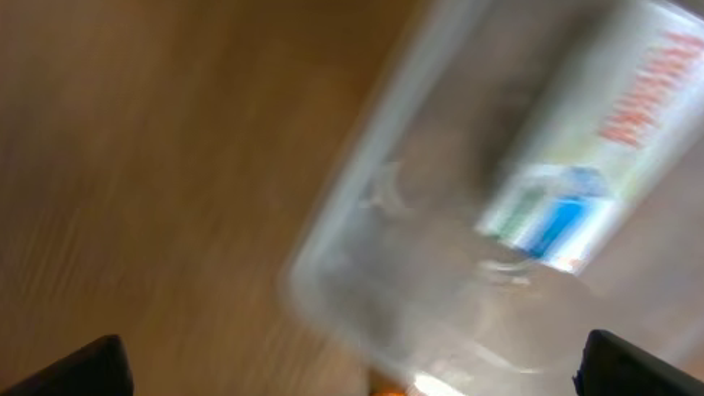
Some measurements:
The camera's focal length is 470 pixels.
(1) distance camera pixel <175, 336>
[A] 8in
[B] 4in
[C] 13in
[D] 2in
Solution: C
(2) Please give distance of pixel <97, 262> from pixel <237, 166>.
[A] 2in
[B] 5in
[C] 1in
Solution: B
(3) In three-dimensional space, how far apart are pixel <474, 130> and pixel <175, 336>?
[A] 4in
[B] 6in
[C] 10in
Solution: C
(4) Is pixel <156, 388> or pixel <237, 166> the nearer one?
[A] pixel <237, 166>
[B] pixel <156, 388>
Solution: A
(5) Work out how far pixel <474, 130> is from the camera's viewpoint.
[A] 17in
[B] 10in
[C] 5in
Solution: B
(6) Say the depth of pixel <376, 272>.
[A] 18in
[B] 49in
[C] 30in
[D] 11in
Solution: D
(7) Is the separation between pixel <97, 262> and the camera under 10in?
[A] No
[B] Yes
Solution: A
